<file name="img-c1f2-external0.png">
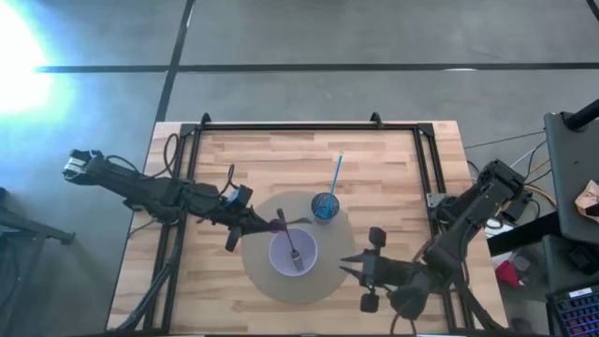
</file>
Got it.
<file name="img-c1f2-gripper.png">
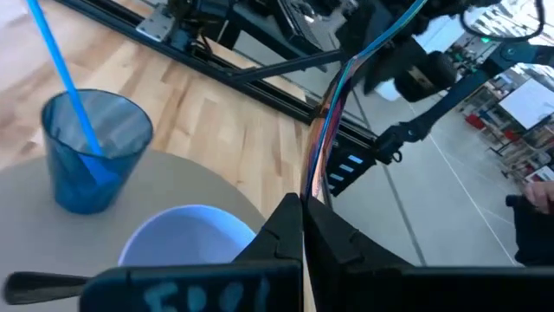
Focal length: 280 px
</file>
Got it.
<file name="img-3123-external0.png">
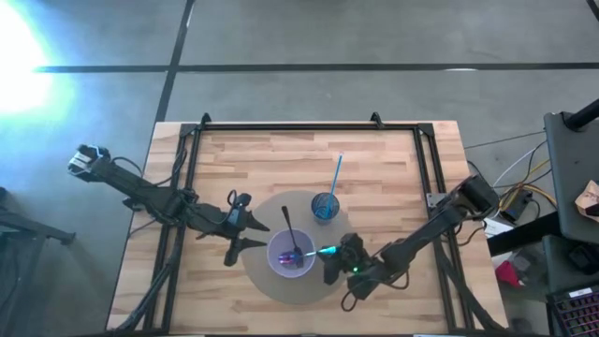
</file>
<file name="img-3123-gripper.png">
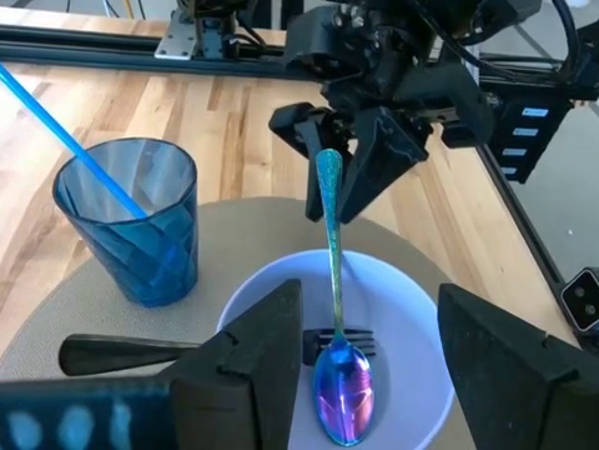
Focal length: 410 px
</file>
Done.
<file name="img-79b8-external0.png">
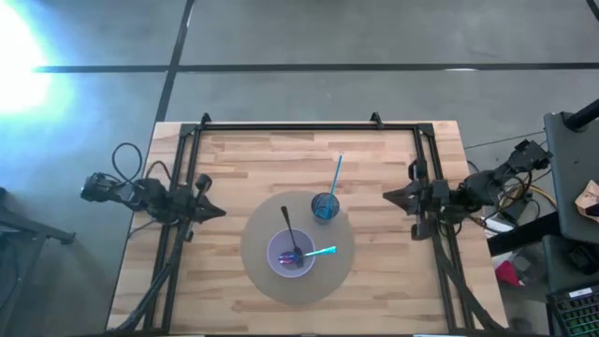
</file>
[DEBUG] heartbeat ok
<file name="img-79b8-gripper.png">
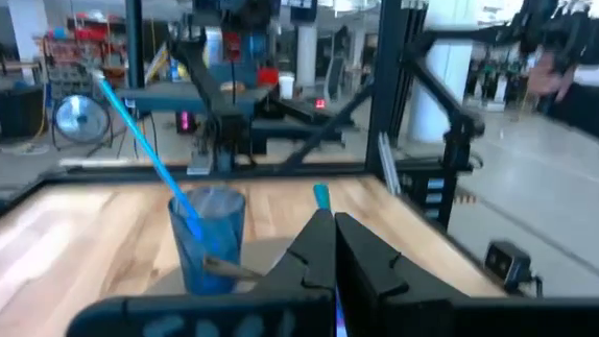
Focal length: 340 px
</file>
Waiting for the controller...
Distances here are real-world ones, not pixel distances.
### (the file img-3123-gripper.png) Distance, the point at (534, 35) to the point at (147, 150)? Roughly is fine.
3.55 m

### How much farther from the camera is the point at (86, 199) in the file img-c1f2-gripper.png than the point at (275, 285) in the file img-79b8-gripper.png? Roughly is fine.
0.22 m

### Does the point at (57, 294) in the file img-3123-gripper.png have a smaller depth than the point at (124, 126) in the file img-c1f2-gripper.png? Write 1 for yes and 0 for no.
0

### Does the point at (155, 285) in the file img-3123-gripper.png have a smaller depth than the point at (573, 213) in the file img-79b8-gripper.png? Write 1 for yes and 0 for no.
1

